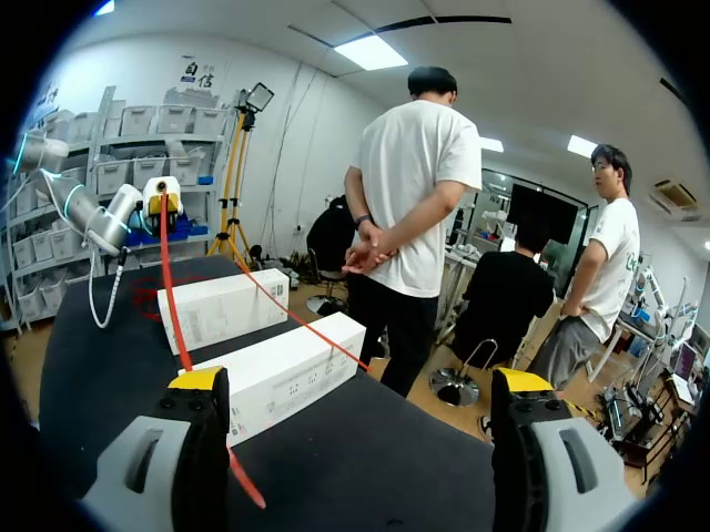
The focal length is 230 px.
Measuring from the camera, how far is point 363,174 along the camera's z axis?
2.526 feet

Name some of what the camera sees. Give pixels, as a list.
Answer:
- tape (172, 298)

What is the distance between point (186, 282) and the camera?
1.796ft

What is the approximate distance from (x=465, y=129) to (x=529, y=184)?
17.644 ft

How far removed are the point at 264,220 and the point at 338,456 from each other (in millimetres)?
2728

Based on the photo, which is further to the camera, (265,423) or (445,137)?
(445,137)

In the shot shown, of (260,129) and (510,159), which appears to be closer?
(260,129)

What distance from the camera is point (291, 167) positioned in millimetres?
2577

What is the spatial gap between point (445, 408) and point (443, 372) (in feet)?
0.957

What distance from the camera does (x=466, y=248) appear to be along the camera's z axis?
5.568ft

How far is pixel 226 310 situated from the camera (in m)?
0.385

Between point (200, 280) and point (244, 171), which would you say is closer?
point (200, 280)

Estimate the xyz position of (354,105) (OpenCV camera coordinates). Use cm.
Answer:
(-10.2, -246.0, 285.5)

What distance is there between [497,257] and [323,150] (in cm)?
266.1

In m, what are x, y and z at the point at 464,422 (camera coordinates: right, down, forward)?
(0.617, 0.911, 1.085)

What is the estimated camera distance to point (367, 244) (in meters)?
0.689

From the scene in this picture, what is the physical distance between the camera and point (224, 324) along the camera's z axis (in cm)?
38.8

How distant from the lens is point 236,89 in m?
1.620
